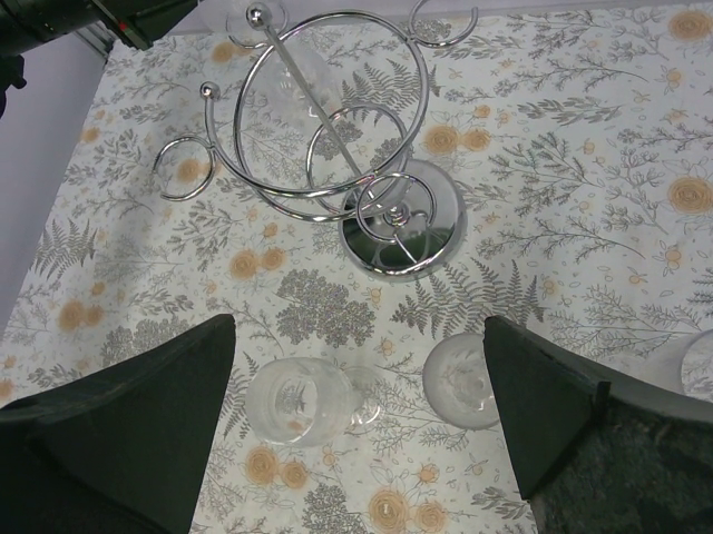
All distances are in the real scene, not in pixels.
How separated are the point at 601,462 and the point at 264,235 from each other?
0.514 meters

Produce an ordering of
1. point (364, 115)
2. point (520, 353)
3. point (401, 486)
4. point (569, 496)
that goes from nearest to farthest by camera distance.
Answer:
point (569, 496), point (520, 353), point (401, 486), point (364, 115)

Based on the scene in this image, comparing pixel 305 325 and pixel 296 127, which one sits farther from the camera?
pixel 296 127

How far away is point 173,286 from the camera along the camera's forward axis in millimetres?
577

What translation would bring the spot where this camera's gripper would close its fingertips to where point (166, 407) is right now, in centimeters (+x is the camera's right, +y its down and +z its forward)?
(-4.4, 1.3, -5.0)

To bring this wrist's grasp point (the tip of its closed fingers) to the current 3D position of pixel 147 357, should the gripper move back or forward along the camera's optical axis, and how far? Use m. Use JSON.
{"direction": "back", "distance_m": 0.044}

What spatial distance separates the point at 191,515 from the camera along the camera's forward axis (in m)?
0.114

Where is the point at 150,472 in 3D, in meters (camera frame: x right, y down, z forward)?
(-0.045, 0.043, 0.092)

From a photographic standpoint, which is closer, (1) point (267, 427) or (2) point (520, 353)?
(2) point (520, 353)

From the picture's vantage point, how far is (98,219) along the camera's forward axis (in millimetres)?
650

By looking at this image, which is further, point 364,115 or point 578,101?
point 364,115

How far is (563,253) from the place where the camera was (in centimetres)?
44.8

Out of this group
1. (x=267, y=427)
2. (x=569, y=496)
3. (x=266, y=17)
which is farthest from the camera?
(x=267, y=427)

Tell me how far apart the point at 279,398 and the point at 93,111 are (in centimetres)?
66.9

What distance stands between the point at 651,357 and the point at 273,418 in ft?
1.131

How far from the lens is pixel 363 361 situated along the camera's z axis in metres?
0.477

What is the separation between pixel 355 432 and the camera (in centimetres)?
45.9

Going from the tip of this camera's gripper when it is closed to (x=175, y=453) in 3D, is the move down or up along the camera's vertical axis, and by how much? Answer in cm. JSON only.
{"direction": "down", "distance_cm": 2.5}

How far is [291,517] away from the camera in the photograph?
454 millimetres

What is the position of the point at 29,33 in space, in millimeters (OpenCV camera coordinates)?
(-255, -184, 334)

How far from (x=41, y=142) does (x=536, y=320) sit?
802 mm

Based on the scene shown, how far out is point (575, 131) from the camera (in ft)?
1.568

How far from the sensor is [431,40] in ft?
1.853

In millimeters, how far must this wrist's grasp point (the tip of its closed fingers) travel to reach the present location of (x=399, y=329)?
332

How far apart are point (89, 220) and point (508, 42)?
25.17 inches

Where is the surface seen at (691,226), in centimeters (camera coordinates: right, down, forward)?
(32.2, -4.5, 42.0)

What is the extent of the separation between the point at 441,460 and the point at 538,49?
0.481 m
